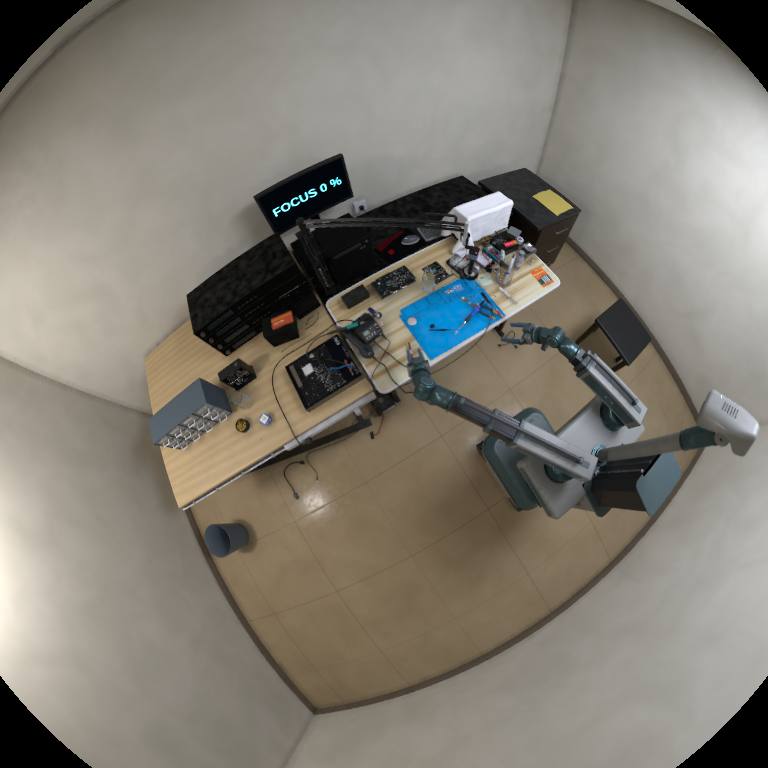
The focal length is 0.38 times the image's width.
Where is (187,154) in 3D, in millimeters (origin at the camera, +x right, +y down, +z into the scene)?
(-876, -1023, 792)

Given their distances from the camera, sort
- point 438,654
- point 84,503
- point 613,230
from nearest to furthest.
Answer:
1. point 84,503
2. point 438,654
3. point 613,230

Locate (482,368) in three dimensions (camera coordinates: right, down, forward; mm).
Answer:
(711, -112, 2015)

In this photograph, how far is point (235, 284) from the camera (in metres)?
1.217

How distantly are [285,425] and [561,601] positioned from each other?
2.254 m

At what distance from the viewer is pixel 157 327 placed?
1480mm

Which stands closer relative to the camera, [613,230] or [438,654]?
[438,654]

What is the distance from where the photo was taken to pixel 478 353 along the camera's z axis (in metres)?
2.052

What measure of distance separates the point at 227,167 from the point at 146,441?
7.108 feet

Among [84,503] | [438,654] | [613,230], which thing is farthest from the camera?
[613,230]

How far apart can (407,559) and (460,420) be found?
1019mm

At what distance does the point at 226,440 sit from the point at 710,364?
11.496 ft

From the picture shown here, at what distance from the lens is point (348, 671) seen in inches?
56.42

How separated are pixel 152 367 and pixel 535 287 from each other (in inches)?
94.55

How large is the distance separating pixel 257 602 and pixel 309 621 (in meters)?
0.445

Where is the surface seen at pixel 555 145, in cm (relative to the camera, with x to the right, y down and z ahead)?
(148.8, -206.9, 159.9)

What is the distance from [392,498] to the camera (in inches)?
72.04

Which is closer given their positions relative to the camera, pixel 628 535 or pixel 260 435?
pixel 260 435

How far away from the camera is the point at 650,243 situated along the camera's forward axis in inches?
55.11

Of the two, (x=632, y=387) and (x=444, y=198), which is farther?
(x=632, y=387)

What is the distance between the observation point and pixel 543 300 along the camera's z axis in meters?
2.118

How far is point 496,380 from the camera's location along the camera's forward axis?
1.977 m

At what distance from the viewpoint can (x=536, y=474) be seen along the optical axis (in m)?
0.933
